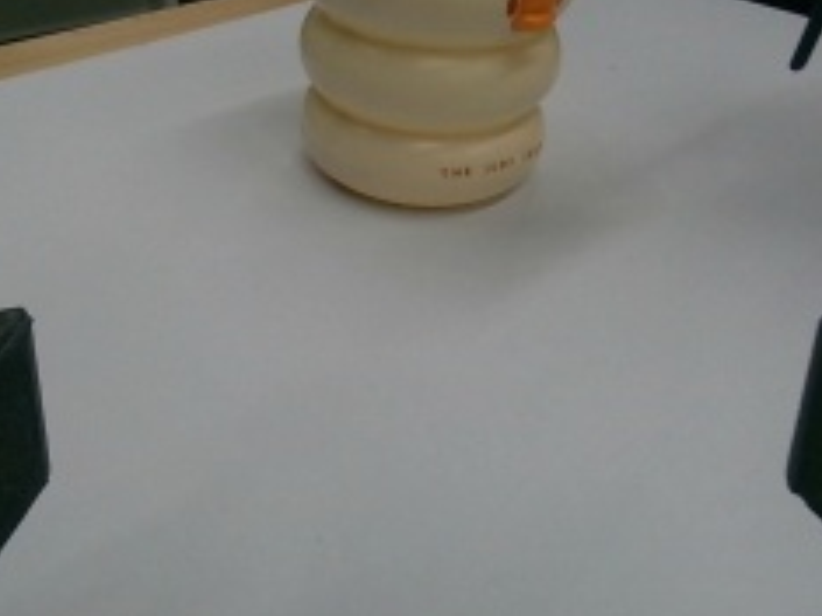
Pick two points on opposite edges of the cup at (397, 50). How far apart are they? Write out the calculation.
True size ≈ 9.7 cm
Edge pixels: (302, 50), (561, 50)
Size in pixels = 561 - 302 = 259 px
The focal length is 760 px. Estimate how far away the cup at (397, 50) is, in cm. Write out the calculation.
Depth = focal length * true size / size in pixels = 760 * 9.7 / 259 = 28.5 cm
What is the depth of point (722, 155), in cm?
35.5
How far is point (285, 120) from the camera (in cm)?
36.7
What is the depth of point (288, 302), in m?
0.257
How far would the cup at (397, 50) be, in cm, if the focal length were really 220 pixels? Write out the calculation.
Depth = focal length * true size / size in pixels = 220 * 9.7 / 259 = 8.2 cm
